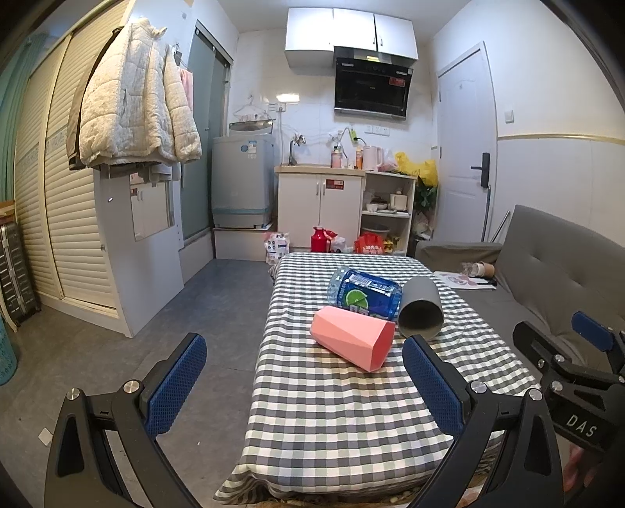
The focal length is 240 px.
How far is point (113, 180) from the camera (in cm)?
77.5
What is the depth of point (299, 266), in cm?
58.5
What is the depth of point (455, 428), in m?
0.05
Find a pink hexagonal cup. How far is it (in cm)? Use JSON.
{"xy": [363, 339], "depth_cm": 25.3}
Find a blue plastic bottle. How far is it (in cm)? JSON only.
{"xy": [359, 292], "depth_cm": 36.3}
